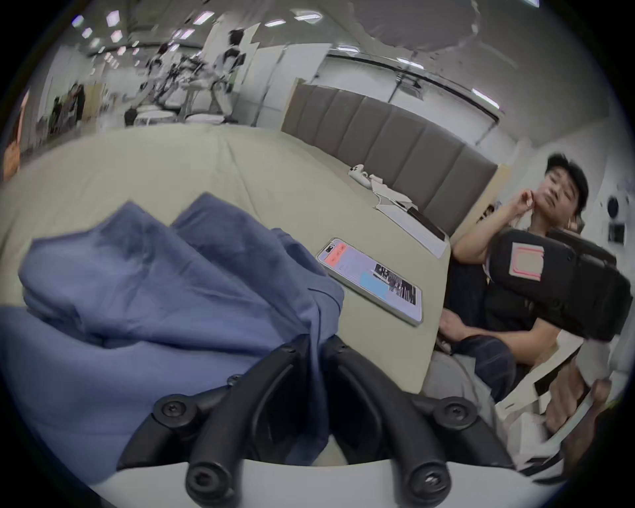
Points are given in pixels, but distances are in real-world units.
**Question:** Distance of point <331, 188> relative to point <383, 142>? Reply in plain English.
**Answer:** Point <331, 188> lies at a distance from point <383, 142> of about 0.44 metres.

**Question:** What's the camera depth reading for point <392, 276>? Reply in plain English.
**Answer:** The estimated depth of point <392, 276> from the camera is 0.24 metres.

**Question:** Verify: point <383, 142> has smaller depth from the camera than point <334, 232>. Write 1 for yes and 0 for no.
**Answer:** 0

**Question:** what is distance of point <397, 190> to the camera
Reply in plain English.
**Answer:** From the viewpoint of this photo, point <397, 190> is 0.69 metres away.

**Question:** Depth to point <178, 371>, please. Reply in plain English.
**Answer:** The distance between the lens and point <178, 371> is 0.07 metres.

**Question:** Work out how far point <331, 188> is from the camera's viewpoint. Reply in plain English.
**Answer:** The distance from the camera to point <331, 188> comes out to 0.44 metres.

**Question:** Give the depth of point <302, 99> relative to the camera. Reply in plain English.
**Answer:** The estimated depth of point <302, 99> from the camera is 0.83 metres.

